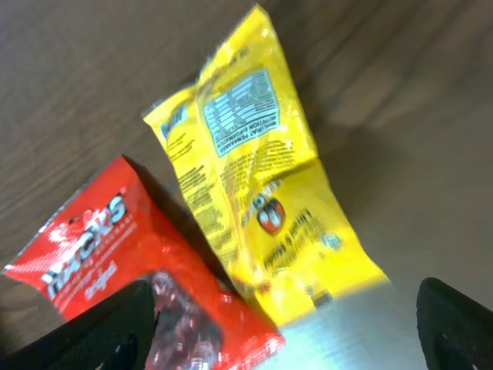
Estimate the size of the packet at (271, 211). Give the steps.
True span ≈ 15.4 cm
Edge pixels: (205, 66), (315, 308)
Span in pixels = √((315 − 205)² + (308 − 66)²) = 266 px
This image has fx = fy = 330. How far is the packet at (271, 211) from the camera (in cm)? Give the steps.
Depth = focal length × true span / span in pixels = 330 × 15.4 / 266 = 19.1 cm
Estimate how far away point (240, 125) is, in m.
0.175
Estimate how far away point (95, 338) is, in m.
0.069
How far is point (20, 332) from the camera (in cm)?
27.5
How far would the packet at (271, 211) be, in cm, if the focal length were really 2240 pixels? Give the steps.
Depth = focal length × true span / span in pixels = 2240 × 15.4 / 266 = 129.7 cm
